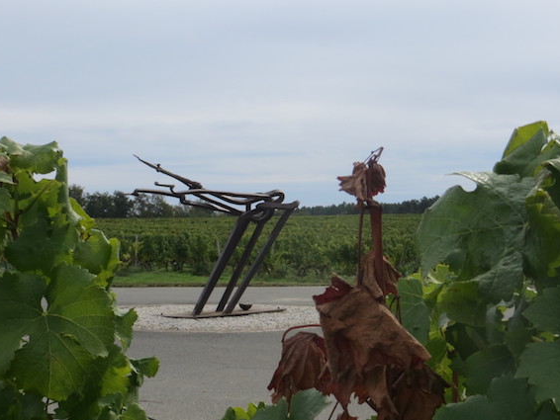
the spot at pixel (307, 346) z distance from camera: 90 cm
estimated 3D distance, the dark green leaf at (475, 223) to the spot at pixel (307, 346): 18 cm
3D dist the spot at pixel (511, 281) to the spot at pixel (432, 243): 7 cm
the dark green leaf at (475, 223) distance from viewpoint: 82 cm
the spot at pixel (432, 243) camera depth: 83 cm
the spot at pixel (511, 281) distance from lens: 78 cm
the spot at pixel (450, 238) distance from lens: 82 cm
